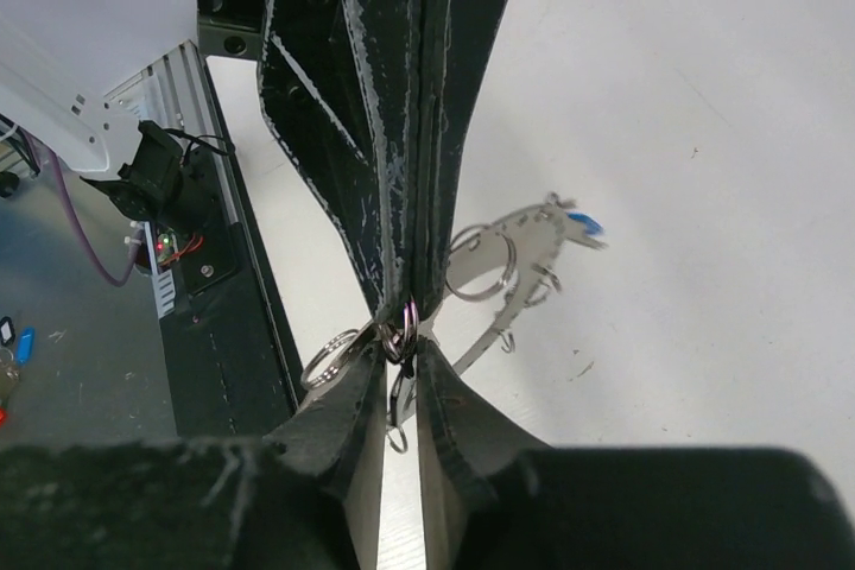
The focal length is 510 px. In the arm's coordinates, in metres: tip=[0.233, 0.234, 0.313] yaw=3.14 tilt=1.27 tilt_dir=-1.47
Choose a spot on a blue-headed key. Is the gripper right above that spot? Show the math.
Blue-headed key: at (583, 222)
Where the gripper would land: (401, 350)
Gap right in the image ≈ 0.066 m
Gap up in the image ≈ 0.183 m
Image right, in the arm's axes = (cos(yaw), sin(yaw)) = (cos(3.14), sin(3.14)) = (-1.000, 0.002)
Image up, in the arm's axes = (-sin(yaw), cos(yaw)) = (-0.002, -1.000)
Move = gap right * image right + gap up * image up = 0.066 * (-1.000, 0.002) + 0.183 * (-0.002, -1.000) = (-0.066, -0.183) m
Goal = tip + move = (0.233, 0.234) + (-0.066, -0.183) = (0.167, 0.051) m
Distance to move = sqrt((-0.066)^2 + (-0.183)^2) = 0.195 m
Lined up (within 0.02 m)? 0.195 >= 0.02, so no
